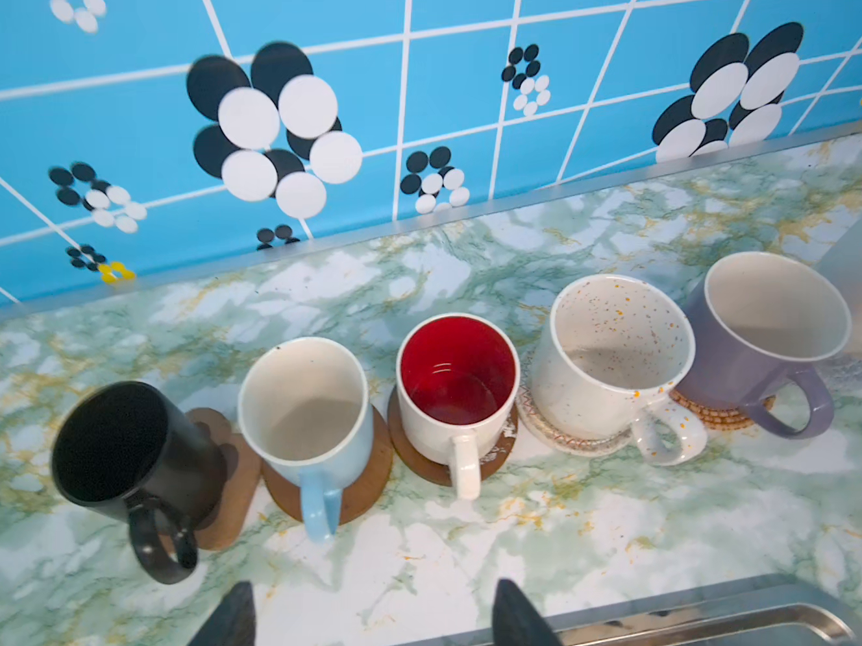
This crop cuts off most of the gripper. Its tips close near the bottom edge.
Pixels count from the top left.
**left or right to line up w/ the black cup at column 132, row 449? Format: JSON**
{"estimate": "left"}

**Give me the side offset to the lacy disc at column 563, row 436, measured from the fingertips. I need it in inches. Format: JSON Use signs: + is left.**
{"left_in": -6.3}

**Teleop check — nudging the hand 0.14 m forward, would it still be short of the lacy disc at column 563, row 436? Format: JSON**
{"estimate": true}

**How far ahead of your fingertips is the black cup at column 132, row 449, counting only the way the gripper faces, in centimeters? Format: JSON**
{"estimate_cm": 21.6}

